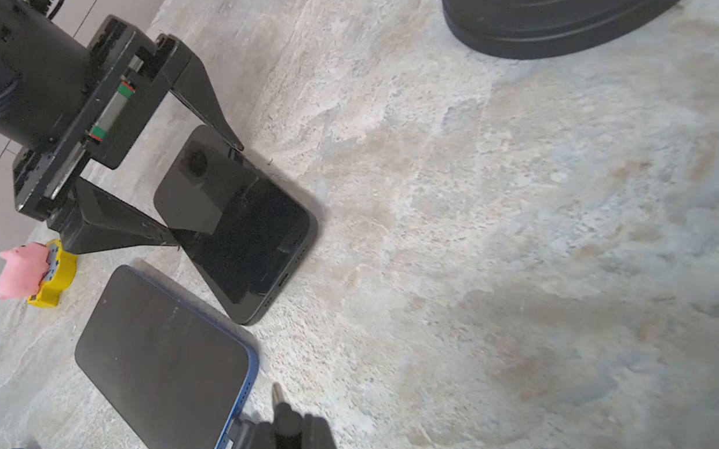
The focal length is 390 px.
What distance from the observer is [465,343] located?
0.557ft

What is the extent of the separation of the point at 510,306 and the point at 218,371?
0.476 feet

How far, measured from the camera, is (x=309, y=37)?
0.288 metres

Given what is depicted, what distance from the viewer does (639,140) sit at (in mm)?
176

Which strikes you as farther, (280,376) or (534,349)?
(280,376)

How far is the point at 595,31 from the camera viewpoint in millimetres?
192

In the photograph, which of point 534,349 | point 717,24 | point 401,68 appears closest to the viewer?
point 534,349

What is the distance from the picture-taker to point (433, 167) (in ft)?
0.677

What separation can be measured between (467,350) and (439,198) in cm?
6.6

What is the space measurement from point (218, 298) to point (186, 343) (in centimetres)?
3.1

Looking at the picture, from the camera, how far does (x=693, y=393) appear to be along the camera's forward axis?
142 millimetres

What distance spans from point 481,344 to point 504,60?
0.436 feet

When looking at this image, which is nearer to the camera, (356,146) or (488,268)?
(488,268)

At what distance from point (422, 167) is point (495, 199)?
3.9cm

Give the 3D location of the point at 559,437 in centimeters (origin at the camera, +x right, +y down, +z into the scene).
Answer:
(6.5, 6.7, 14.8)

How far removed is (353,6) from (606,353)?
0.244 metres

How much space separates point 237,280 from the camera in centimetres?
21.9

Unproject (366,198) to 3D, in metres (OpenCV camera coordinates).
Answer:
(0.002, -0.013, 0.214)

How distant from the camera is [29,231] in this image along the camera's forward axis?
41.7 cm

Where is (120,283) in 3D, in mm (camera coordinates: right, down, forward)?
(-172, 40, 255)

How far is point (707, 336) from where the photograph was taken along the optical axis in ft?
0.478

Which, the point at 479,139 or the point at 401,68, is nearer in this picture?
the point at 479,139

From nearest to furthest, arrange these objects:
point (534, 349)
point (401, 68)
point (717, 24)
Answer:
1. point (534, 349)
2. point (717, 24)
3. point (401, 68)
